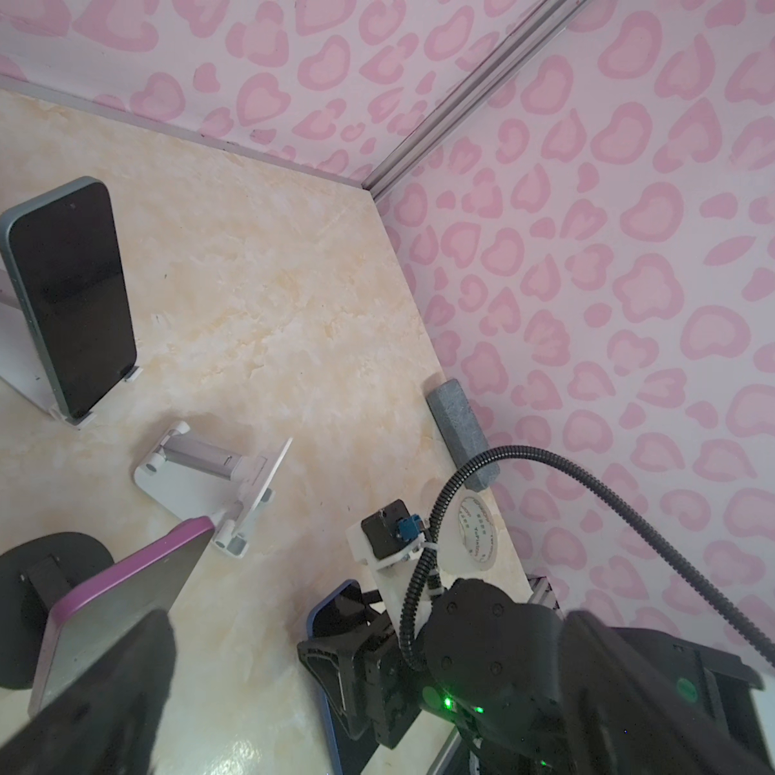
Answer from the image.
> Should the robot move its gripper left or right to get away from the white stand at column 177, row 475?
Right
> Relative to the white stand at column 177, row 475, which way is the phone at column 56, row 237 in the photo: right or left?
Left
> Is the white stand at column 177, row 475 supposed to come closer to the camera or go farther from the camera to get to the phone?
Closer
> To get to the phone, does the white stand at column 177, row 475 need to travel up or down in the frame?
Up
